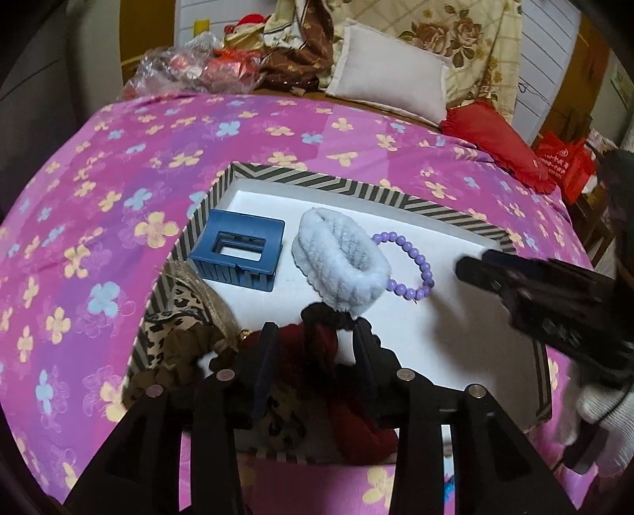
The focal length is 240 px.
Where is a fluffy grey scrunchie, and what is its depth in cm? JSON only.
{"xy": [344, 265], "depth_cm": 15.0}
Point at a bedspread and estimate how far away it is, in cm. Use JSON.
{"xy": [126, 199], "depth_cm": 22.2}
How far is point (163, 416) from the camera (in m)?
0.053
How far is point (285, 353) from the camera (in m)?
0.143
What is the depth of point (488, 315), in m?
0.202
